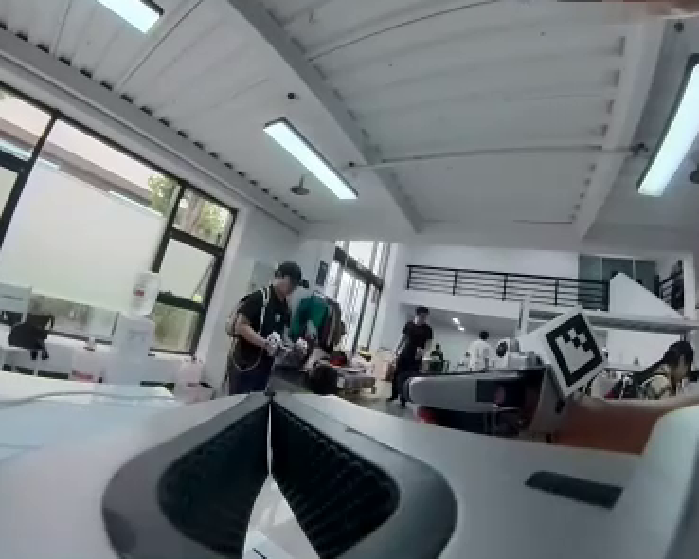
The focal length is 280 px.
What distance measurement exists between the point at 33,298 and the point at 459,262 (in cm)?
651.7

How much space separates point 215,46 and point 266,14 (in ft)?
1.683

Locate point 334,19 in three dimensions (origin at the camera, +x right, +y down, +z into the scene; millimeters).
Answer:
(6, -1455, 1282)

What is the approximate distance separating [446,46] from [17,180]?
11.706ft

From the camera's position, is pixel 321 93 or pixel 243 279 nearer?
pixel 321 93

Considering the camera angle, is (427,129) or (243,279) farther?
(243,279)

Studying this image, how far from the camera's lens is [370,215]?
13.141 feet

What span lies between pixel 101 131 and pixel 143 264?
5.162 ft

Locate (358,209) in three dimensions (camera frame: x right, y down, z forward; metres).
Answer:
(0.147, -0.942, 3.875)

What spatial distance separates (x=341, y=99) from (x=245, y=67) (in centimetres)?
75.5

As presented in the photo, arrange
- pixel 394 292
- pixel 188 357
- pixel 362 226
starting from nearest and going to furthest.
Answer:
pixel 188 357 < pixel 362 226 < pixel 394 292

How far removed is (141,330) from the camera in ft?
7.286

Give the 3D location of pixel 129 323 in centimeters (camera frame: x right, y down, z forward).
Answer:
(-196.9, 45.0, 211.7)

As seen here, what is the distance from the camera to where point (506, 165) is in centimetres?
242.3

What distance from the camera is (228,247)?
3706 mm

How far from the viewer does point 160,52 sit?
56.12 inches

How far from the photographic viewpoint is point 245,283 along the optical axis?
3.361 meters

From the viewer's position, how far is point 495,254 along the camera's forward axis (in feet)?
18.543

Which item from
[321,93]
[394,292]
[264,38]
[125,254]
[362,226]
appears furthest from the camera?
[394,292]

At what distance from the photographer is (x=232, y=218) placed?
3806 millimetres

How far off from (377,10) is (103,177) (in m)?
2.941

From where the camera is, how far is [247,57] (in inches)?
61.29

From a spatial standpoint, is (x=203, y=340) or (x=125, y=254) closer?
(x=125, y=254)
